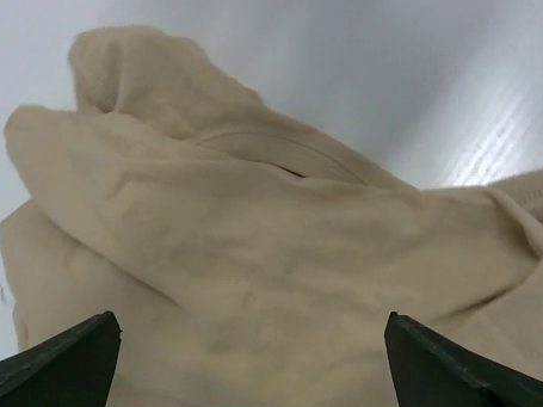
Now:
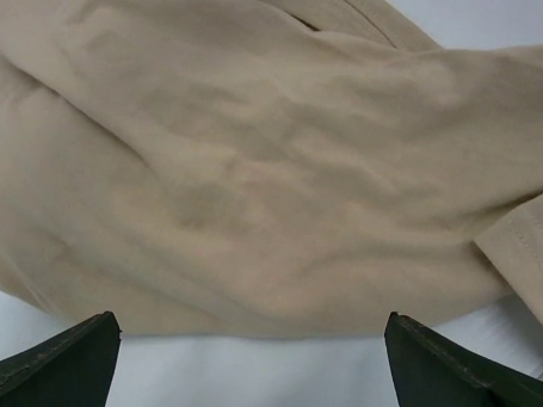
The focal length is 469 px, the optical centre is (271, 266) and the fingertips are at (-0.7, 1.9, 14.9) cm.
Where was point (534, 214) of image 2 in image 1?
[489, 317]
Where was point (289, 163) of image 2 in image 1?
[292, 290]
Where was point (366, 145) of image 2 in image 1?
[352, 269]
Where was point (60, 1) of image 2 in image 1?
[96, 180]
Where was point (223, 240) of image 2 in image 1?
[246, 358]
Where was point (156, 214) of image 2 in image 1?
[190, 344]
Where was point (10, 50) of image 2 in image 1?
[57, 217]
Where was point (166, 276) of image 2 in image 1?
[202, 393]
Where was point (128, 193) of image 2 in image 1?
[165, 331]
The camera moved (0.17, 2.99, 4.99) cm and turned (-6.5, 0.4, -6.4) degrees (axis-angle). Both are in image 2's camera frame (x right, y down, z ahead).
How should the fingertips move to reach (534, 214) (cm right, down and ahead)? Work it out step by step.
In image 1: (489, 317)
Lens distortion: small
With the camera's turn undone = (489, 317) rotated by (6.5, -0.4, 6.4) degrees = (479, 287)
Parallax in y = 287 - 214 = 73 px
Pixels from centre = 287 - 266 = 21 px
Depth = (focal length * move down - pixels from centre * move ahead) / parallax = (469 * 2.99 - 21 * 4.99) / 73 = (1402.31 - 104.79) / 73 = 1297.52 / 73 = 17.8 cm
Right of the camera = (x - centre x) * depth / focal length = (534 - 271) * 17.8 / 469 = 10.0 cm
Down from the camera = (y - centre y) * depth / focal length = (214 - 266) * 17.8 / 469 = -2.0 cm
From the fingertips = (right, down, depth) - fingertips = (10.0, -2.0, 17.8) - (-0.7, 1.9, 14.9) = (10.7, -3.9, 2.9) cm
Would the fingertips close on that exact spot? no
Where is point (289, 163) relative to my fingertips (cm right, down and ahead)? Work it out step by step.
In image 1: (292, 290)
Lens distortion: small
With the camera's turn undone = (292, 290) rotated by (6.5, -0.4, 6.4) degrees = (289, 239)
Parallax in y = 239 - 163 = 76 px
Pixels from centre = 239 - 266 = -27 px
Depth = (focal length * move down - pixels from centre * move ahead) / parallax = (469 * 2.99 - (-27) * 4.99) / 76 = (1402.31 - (-134.73)) / 76 = 1537.04 / 76 = 20.2 cm
Right of the camera = (x - centre x) * depth / focal length = (289 - 271) * 20.2 / 469 = 0.8 cm
Down from the camera = (y - centre y) * depth / focal length = (163 - 266) * 20.2 / 469 = -4.4 cm
From the fingertips = (right, down, depth) - fingertips = (0.8, -4.4, 20.2) - (-0.7, 1.9, 14.9) = (1.5, -6.3, 5.3) cm
Would the fingertips close on that exact spot? no
